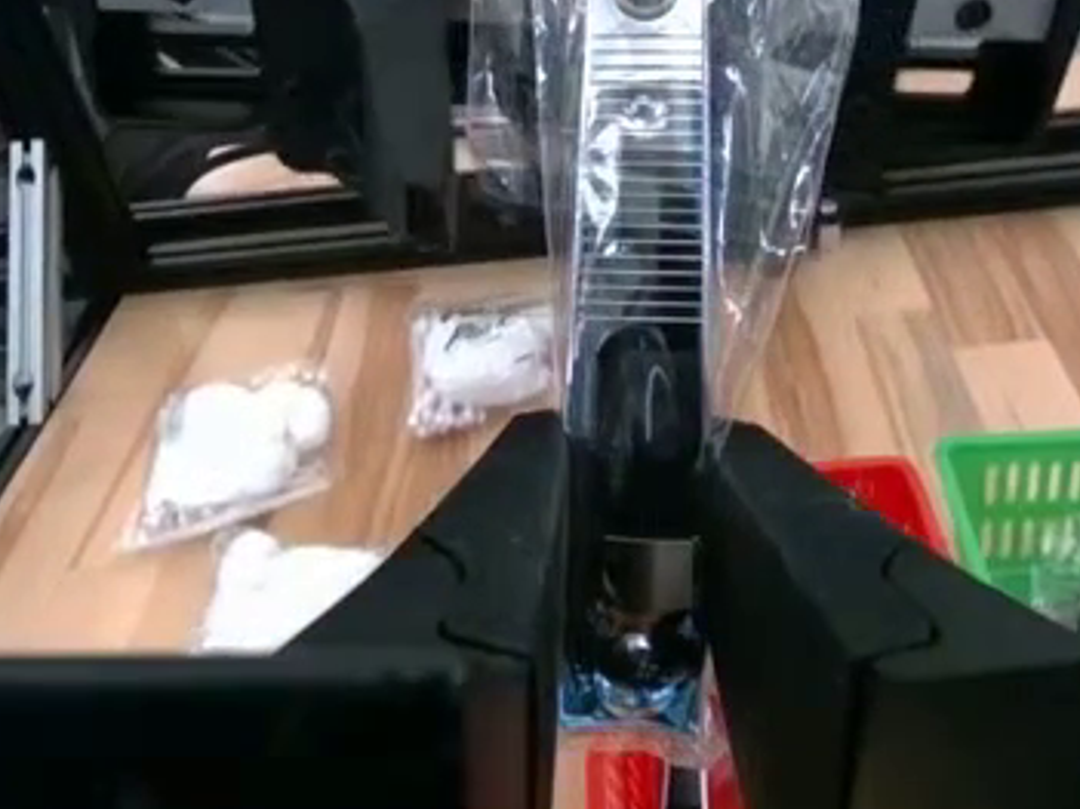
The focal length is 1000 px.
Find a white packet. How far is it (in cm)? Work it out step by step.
Location: (244, 432)
Edges: (150, 473), (332, 427)
Size in pixels = √((332 − 150)² + (473 − 427)²) = 188 px
Actual size ≈ 8.3 cm
Depth = focal length × actual size / size in pixels = 1000 × 8.3 / 188 = 44.1 cm
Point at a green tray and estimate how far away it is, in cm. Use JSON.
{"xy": [1050, 490], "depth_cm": 34.6}
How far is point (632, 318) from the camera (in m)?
0.095
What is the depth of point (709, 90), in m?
0.097
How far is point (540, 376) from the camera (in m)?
0.466
